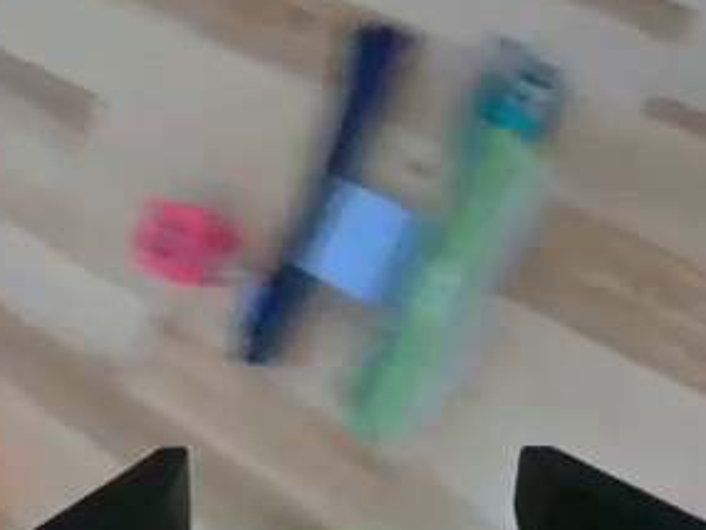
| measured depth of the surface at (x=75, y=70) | 44.3cm |
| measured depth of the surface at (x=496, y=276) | 35.7cm |
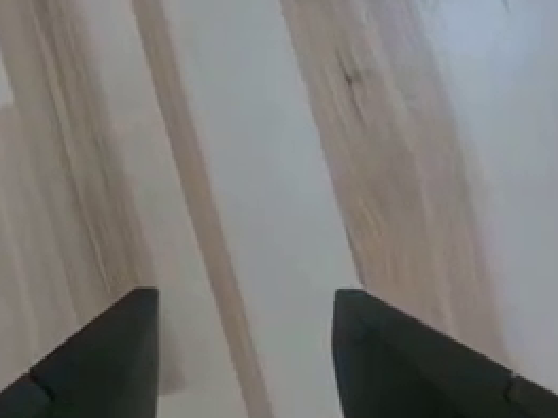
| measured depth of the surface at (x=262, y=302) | 21.5cm |
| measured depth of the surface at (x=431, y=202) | 21.5cm |
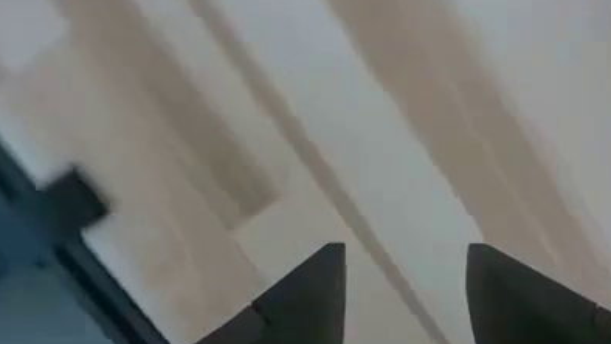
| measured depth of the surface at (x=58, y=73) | 21.1cm |
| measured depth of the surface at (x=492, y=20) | 18.6cm |
